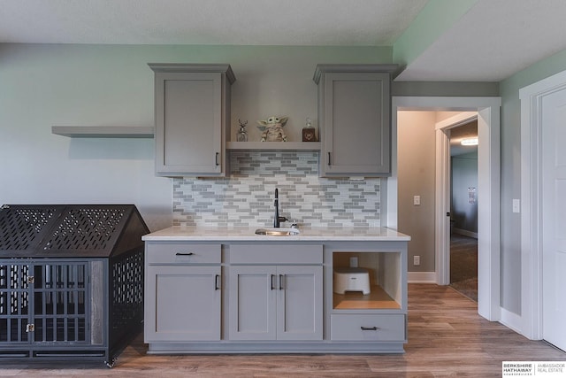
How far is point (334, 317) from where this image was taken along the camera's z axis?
2422 mm

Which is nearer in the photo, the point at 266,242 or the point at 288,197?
the point at 266,242

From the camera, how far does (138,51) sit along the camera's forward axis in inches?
120

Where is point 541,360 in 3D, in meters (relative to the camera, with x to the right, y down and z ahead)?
(1.78, 1.18, 2.38)

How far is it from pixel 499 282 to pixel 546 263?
504 millimetres

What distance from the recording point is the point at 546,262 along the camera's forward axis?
2.63m

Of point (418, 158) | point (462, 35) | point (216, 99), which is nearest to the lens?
point (462, 35)

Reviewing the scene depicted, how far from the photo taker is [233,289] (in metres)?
2.40

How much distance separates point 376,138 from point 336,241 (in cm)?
90

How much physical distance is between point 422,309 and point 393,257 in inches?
45.9

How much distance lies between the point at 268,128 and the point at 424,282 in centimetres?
290

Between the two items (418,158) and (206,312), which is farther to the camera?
(418,158)

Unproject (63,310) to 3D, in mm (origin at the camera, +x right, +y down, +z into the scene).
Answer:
(-1519, 838, 2393)

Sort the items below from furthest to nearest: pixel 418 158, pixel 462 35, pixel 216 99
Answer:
pixel 418 158, pixel 216 99, pixel 462 35

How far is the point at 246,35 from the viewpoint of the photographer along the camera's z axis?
2.90 metres

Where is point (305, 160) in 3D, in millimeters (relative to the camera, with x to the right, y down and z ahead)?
(200, -251, 3068)

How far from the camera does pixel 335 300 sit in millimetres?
2574

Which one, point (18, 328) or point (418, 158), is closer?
point (18, 328)

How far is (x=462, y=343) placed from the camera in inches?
104

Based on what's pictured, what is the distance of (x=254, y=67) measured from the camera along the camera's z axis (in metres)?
3.07

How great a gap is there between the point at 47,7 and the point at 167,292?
2.20 m

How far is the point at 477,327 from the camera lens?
117 inches

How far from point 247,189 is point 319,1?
1571 millimetres
